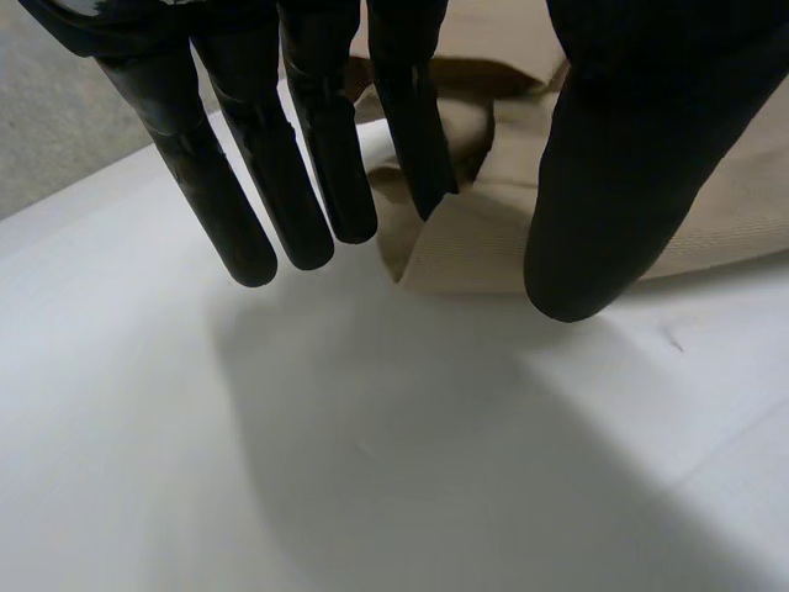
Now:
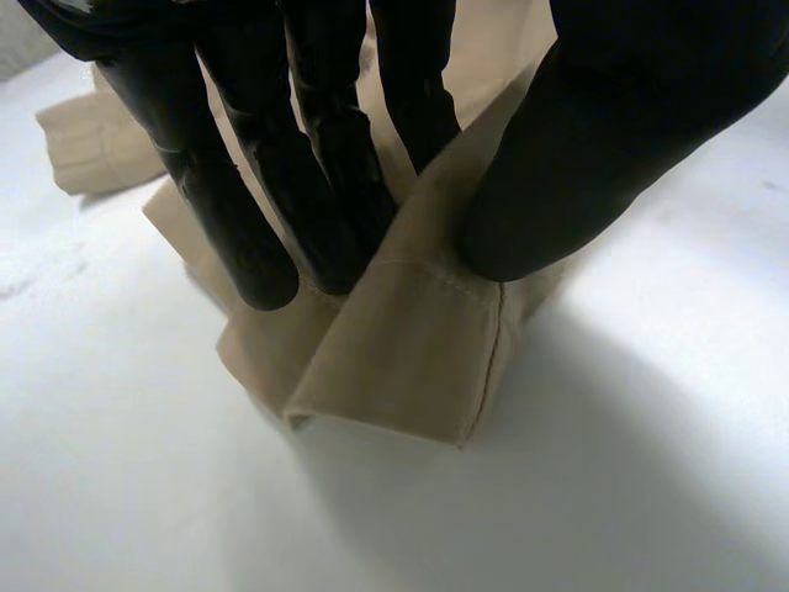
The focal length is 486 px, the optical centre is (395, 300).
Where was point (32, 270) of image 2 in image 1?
out of view
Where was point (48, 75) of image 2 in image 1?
[133, 176]
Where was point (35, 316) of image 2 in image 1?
out of view
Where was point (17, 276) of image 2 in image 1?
out of view
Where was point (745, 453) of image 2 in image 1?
out of view
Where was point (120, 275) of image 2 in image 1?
out of view
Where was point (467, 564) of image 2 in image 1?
out of view
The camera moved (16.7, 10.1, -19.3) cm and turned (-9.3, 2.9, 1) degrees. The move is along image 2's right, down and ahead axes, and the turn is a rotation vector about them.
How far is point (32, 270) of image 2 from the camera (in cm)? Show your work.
Same point in image 1: out of view, so can't triangulate
Estimated depth ≈ 25.7 cm
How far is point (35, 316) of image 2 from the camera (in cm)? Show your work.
Same point in image 1: out of view, so can't triangulate
Estimated depth ≈ 22.7 cm
